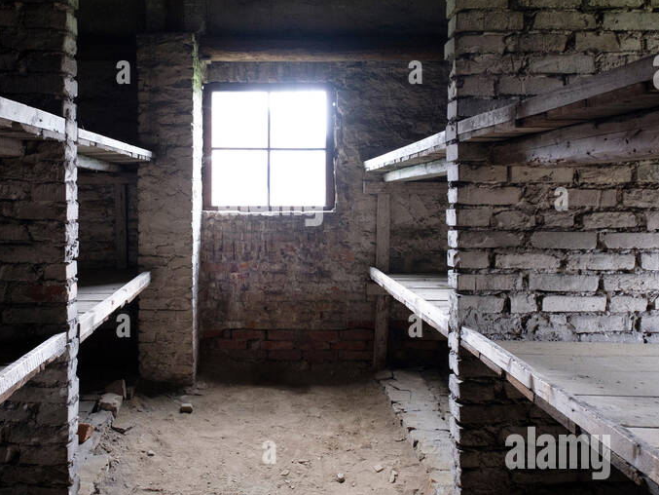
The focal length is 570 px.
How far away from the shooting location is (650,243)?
3143mm

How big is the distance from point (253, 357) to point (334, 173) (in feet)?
6.92

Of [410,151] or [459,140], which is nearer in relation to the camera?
[459,140]

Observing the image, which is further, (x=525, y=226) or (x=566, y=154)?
(x=525, y=226)

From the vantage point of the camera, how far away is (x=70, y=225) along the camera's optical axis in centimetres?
297

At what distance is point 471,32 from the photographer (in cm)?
306

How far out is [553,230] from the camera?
3130 mm

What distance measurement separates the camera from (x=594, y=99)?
1.98 meters

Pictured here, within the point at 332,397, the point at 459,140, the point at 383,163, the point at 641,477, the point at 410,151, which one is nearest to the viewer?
the point at 641,477

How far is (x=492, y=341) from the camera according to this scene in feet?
9.54

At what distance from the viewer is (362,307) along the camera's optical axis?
6114mm

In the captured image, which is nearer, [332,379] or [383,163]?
[383,163]

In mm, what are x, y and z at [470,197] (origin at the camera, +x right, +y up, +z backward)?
(723, 262, -3094)

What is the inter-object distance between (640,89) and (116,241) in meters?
4.92

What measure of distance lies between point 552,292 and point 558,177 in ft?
1.97

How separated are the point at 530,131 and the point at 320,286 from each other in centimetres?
361

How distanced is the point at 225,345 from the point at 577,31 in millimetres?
4308

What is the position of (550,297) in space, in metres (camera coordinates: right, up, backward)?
(1.13, -0.26, -3.13)

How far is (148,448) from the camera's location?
4.37m

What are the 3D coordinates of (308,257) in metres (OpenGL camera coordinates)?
(-0.25, -0.11, -6.02)

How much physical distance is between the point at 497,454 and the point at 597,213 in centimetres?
140

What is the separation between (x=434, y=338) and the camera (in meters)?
6.18

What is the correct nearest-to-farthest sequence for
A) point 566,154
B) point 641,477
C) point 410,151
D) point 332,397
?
point 641,477 → point 566,154 → point 410,151 → point 332,397
